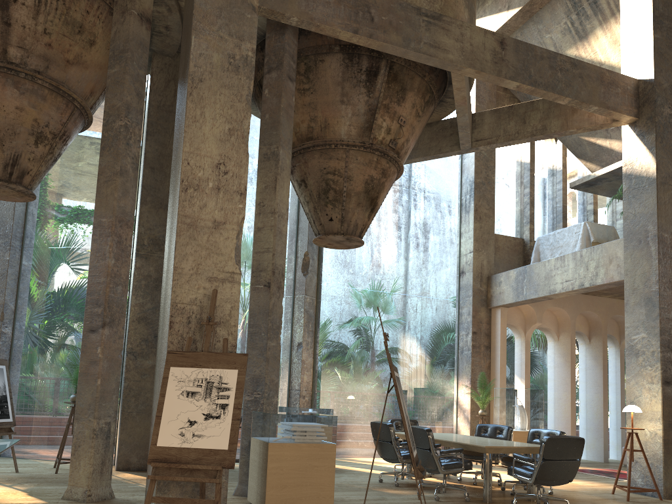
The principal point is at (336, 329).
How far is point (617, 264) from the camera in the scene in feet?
31.4

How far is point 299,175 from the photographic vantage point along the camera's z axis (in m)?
8.87

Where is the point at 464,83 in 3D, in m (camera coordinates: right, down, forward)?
(1.83, -3.49, 8.16)

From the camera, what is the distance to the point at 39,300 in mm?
35347

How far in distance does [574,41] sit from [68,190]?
42.7 metres

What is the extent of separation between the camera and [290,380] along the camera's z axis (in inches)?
449

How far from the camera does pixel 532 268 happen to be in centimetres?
1151

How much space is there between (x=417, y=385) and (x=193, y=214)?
46224mm

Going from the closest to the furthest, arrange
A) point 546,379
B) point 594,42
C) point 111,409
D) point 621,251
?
1. point 111,409
2. point 621,251
3. point 594,42
4. point 546,379

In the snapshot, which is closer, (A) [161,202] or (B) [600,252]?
(A) [161,202]

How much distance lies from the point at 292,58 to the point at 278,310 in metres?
3.33

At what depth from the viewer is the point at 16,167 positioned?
720 cm

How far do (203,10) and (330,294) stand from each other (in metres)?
46.3

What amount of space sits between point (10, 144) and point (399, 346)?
47814 millimetres

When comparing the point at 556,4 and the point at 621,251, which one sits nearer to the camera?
the point at 621,251

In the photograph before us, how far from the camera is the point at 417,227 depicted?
184ft

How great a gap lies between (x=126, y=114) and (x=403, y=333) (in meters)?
49.0

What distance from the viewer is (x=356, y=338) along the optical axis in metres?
52.3

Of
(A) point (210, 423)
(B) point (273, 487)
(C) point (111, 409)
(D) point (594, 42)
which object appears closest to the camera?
(A) point (210, 423)

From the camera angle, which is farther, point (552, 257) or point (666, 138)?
point (552, 257)

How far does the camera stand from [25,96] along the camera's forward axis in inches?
274

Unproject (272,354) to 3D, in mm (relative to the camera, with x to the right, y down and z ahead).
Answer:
(-777, 300, 7006)

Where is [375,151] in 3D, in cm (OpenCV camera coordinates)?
(59, -265, 855)
